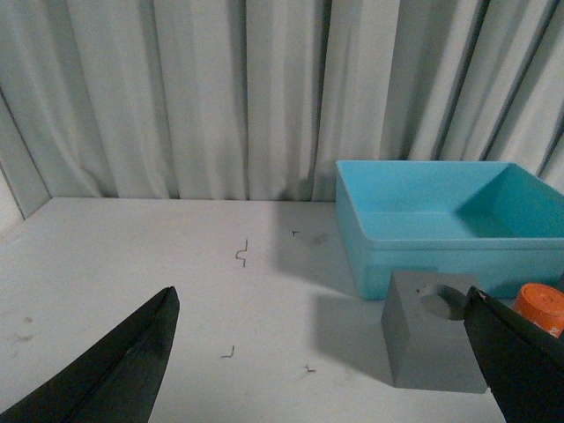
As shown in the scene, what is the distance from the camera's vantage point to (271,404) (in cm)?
34.0

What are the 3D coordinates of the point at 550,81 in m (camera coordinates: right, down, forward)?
(0.422, -0.213, 0.549)

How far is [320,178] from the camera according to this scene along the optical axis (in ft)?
2.102

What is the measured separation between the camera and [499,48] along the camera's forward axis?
1.723ft

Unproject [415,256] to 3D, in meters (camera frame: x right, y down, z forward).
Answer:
(0.156, 0.046, 0.411)

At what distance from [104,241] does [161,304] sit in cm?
53.8

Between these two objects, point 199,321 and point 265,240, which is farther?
point 265,240

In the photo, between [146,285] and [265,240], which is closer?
[146,285]

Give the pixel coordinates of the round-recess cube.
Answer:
[432,342]

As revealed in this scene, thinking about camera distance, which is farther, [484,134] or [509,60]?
[484,134]

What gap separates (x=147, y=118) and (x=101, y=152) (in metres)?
0.119

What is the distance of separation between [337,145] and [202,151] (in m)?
0.236

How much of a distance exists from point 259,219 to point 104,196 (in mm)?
318

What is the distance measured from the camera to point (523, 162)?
2.077 feet

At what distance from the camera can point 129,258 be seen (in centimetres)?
52.7

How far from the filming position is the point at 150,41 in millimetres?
532

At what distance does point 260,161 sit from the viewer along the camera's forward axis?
2.061ft

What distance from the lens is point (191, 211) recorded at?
637 mm
